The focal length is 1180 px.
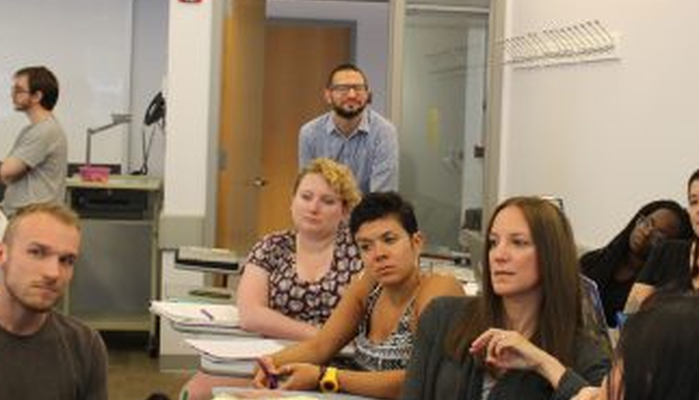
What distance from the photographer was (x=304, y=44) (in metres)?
10.7

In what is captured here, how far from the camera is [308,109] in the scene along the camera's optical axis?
10.7m

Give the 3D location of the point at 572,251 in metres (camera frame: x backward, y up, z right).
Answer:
(-2.70, -0.12, 0.51)

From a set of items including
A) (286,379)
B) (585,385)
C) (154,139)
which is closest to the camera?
(585,385)

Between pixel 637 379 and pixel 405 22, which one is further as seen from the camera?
pixel 405 22

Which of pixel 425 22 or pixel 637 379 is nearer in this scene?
pixel 637 379

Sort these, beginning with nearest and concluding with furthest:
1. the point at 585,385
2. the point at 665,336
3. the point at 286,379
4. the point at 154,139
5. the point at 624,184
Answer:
1. the point at 665,336
2. the point at 585,385
3. the point at 286,379
4. the point at 624,184
5. the point at 154,139

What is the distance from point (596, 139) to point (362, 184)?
1.19 metres

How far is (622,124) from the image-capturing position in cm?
511

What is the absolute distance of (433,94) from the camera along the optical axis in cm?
708

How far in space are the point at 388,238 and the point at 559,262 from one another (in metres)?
0.83

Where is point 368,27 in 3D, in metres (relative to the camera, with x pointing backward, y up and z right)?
(-10.65, 1.56, 0.18)

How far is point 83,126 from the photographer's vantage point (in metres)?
8.48

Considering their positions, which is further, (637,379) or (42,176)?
(42,176)

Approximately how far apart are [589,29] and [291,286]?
7.62 feet

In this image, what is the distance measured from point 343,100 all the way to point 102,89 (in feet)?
10.9

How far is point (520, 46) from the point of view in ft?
21.7

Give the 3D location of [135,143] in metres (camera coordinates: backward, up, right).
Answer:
(-8.54, 0.40, -1.53)

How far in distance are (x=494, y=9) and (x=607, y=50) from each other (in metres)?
1.70

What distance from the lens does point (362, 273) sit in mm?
3726

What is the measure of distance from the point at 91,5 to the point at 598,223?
4470mm

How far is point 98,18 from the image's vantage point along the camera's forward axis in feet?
27.5

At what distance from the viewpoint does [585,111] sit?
5.59m
